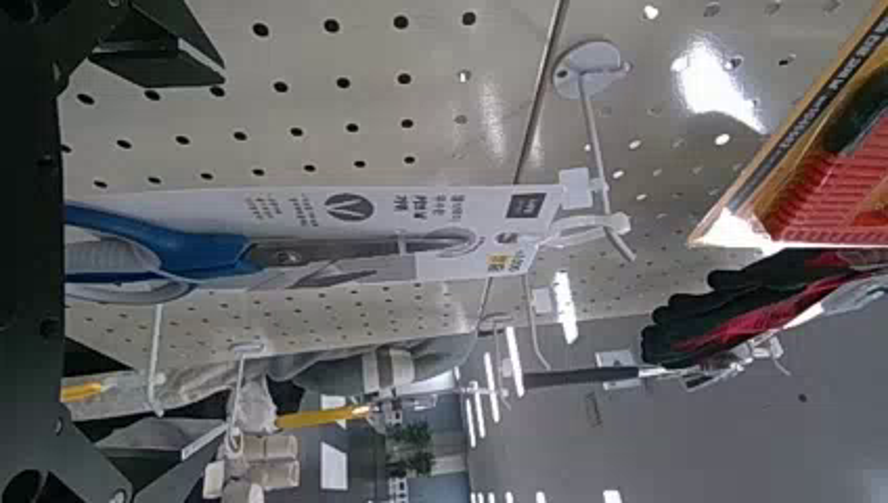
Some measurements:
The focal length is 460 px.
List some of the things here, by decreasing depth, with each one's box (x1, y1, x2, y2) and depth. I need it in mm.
- white roller: [264, 434, 299, 461]; 1440 mm
- white roller: [243, 436, 266, 463]; 1408 mm
- yellow handled tool: [276, 404, 371, 430]; 461 mm
- black and red glove: [641, 249, 888, 369]; 327 mm
- yellow handled tool: [61, 381, 105, 402]; 310 mm
- white metal display hook: [553, 40, 635, 262]; 218 mm
- blue handled scissors: [65, 203, 469, 304]; 161 mm

